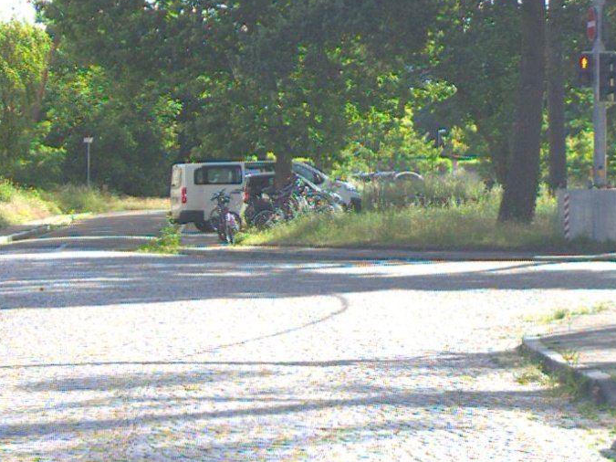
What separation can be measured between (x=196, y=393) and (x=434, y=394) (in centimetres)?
164

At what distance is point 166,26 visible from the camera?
74.7 m

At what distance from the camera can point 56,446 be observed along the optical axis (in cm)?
1714

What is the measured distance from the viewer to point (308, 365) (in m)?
24.2

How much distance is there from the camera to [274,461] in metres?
16.3

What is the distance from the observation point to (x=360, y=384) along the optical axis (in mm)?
22082

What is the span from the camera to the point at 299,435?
17622mm

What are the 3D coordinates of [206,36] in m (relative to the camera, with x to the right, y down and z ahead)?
(-2.40, -4.60, 74.31)

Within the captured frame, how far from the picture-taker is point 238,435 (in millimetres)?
17596

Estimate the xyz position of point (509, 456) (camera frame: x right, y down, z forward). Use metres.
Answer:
(1.08, 1.20, 16.81)

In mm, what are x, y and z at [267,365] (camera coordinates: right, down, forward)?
(-314, 1039, 24286)

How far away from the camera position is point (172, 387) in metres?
21.6

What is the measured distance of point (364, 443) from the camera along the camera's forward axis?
1730 centimetres
